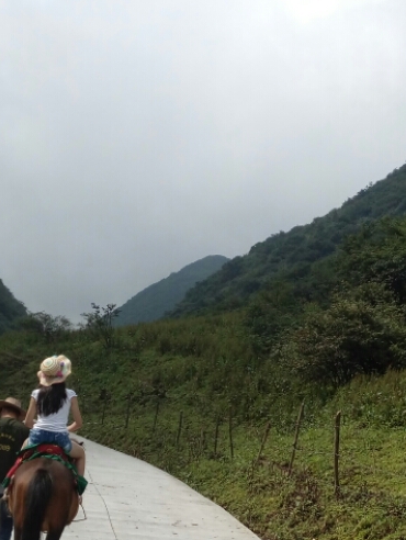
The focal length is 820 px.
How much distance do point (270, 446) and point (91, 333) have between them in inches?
1017

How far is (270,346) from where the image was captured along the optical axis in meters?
31.4

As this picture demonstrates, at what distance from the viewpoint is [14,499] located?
20.9ft

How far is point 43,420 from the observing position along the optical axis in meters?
6.67

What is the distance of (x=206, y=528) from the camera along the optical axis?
36.2 ft

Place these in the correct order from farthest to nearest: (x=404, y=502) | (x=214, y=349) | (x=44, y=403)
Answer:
(x=214, y=349), (x=404, y=502), (x=44, y=403)

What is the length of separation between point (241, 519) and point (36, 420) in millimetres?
6534

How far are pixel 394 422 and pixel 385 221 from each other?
24.2 meters

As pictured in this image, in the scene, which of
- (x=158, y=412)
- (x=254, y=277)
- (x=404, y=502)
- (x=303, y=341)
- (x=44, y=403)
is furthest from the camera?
(x=254, y=277)

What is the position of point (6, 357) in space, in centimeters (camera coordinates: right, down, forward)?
(-952, 431, 4123)

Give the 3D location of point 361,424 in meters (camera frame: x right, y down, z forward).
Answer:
(3.07, 2.98, 15.62)

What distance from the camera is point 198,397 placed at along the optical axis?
26.7 metres

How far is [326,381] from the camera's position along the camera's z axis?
22046mm

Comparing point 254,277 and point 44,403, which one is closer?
point 44,403

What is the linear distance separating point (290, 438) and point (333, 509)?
633 centimetres

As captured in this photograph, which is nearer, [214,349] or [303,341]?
[303,341]

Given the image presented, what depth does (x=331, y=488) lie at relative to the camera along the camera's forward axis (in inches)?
443

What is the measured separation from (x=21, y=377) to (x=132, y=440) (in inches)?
591

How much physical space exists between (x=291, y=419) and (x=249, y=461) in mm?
3449

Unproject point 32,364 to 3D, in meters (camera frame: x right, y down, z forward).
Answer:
(-8.02, 4.54, 39.88)

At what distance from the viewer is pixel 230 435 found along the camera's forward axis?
17.7 metres

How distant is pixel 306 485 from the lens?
12.0 m
